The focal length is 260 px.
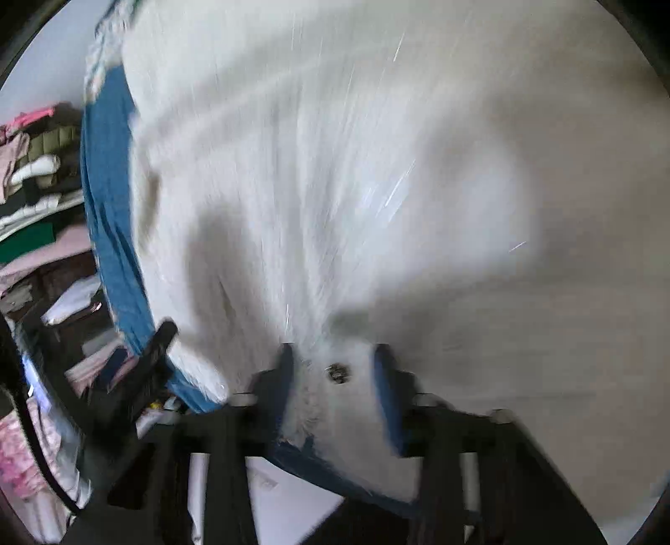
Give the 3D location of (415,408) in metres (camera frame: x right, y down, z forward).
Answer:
(0.025, 0.039, 0.073)

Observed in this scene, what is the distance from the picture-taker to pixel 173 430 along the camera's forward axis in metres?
0.06

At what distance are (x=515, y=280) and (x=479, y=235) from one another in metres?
0.02

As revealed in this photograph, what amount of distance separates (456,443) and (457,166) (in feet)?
0.26

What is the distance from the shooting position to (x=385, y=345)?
4.04 inches

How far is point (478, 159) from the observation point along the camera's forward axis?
2.47 inches

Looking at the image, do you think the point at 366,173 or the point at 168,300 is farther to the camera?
the point at 168,300

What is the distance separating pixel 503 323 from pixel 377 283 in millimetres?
49

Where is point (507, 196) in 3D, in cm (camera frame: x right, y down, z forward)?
(5.2, -2.6, 6.2)

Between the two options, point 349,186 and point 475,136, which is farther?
point 349,186

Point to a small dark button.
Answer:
(338, 372)

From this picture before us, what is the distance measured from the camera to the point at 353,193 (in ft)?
0.29

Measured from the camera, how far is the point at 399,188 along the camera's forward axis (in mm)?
79

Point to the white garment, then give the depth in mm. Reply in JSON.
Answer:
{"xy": [335, 168], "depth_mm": 88}

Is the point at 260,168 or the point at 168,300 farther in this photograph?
the point at 168,300

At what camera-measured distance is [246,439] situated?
64 mm

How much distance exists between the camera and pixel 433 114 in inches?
2.52

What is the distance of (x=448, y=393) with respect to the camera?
9.5 centimetres

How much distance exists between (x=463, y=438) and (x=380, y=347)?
0.167 ft
